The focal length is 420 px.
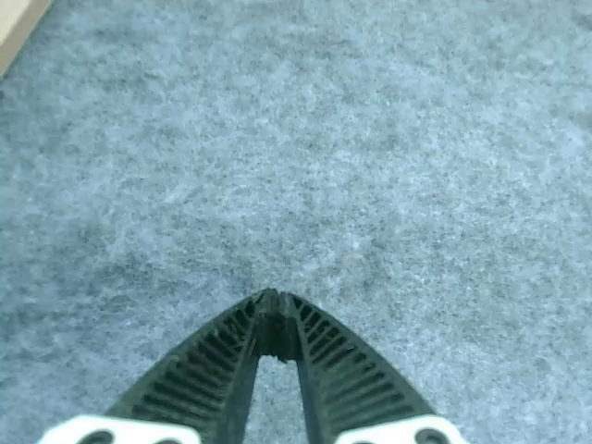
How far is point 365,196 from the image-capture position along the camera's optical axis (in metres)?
0.159

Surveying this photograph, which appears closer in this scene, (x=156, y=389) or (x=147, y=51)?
(x=156, y=389)

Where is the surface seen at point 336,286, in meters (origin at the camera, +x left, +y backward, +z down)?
(-0.010, -0.149, 0.023)

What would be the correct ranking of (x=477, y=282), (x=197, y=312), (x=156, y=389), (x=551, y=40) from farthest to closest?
1. (x=551, y=40)
2. (x=477, y=282)
3. (x=197, y=312)
4. (x=156, y=389)

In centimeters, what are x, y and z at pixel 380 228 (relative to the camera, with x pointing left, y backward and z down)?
(-2.8, -15.7, 0.2)

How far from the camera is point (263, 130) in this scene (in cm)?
15.7

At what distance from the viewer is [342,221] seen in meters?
0.155

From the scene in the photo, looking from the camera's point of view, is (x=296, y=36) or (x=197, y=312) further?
(x=296, y=36)

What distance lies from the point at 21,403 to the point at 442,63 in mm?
197

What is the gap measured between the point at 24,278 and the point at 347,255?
0.105 meters

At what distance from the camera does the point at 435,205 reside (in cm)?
16.4

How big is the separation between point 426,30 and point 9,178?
17.1 centimetres

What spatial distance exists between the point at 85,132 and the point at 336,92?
9.3 centimetres

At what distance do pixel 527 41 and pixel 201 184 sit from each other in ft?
0.536

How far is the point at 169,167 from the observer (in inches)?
5.77

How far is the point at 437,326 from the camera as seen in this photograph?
15.3cm

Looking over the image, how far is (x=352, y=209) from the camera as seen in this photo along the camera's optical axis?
0.157 metres

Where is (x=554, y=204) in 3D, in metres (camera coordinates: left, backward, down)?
(-0.104, -0.176, -0.007)

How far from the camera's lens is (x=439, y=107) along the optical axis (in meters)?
0.176

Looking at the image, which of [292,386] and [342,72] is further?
[342,72]

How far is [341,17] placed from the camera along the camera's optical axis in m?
0.177

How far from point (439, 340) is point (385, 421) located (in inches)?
3.11

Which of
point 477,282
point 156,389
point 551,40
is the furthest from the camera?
point 551,40
